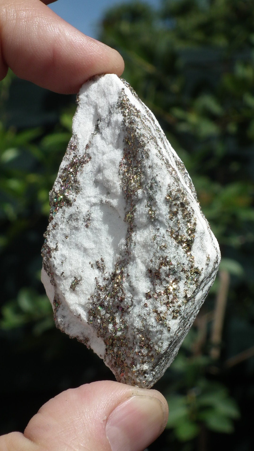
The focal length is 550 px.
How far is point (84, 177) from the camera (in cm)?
44.3
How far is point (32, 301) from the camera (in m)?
0.67
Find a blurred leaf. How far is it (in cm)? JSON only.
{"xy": [217, 421], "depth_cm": 59.8}
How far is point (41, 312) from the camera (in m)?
0.67
